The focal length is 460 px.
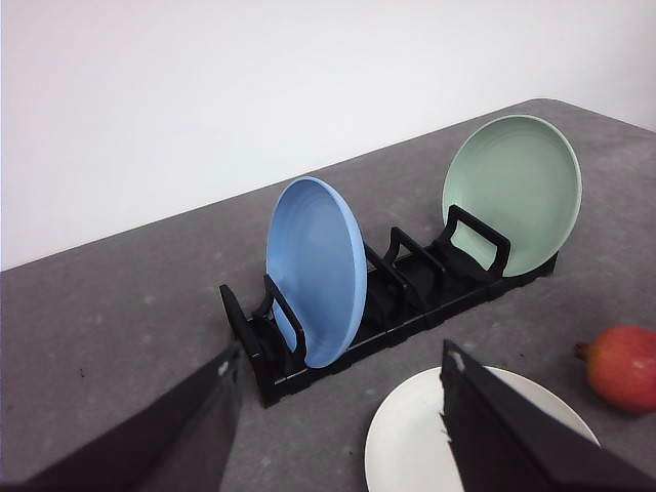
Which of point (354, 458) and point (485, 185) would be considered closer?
point (354, 458)

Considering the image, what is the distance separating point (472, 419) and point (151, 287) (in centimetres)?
62.0

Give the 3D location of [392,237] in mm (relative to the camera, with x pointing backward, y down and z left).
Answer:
(-606, -11, -66)

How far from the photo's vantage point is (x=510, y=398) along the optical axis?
0.314 ft

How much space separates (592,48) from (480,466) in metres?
1.25

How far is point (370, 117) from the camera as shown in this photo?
0.89 meters

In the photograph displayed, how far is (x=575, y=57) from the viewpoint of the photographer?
3.536 ft

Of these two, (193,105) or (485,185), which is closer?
(485,185)

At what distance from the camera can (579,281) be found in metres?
0.59

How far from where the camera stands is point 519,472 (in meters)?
0.08

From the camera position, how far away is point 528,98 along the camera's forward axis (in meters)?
1.08

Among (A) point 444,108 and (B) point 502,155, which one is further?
(A) point 444,108

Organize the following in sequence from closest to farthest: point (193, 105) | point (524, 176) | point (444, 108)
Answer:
point (524, 176) → point (193, 105) → point (444, 108)

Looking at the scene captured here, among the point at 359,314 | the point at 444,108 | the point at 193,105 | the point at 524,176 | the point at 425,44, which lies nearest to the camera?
the point at 359,314

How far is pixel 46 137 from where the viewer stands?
647mm

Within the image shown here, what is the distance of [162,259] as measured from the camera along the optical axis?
696 mm

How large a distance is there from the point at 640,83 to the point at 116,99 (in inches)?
51.04

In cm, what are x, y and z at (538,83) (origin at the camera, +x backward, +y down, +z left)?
(-106.6, -36.9, -44.9)

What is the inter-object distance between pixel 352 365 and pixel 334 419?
0.07 meters

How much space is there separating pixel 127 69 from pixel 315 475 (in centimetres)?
57.6

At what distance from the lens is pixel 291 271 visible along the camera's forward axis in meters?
0.56

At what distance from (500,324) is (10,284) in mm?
676

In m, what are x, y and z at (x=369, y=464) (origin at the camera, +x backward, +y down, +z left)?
(-0.410, 0.193, -0.025)
